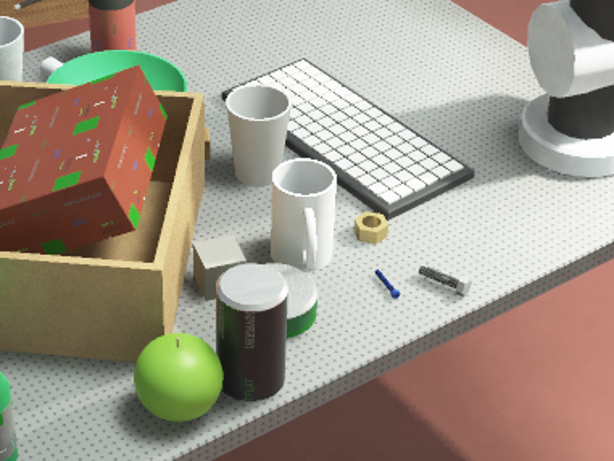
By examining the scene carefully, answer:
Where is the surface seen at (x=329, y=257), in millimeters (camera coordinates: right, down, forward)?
(23, 28, 1572)

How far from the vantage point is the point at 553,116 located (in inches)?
67.60

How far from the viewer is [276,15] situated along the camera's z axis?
6.474 ft

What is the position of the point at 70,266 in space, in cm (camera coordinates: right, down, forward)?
(-22.1, 3.4, 137.6)

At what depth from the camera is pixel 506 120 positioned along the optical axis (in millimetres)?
1795

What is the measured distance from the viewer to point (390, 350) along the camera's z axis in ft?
4.838

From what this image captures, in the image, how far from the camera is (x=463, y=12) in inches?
78.42

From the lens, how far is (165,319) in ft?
4.652

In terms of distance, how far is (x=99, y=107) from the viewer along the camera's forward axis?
4.852 ft

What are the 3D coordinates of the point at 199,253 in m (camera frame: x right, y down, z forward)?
(-0.110, 0.024, 1.511)

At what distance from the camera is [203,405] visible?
1.355 metres

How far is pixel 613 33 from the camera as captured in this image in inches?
63.49

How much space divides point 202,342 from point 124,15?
1.891ft

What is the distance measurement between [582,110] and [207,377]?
58.4 cm

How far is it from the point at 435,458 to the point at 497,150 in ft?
1.999
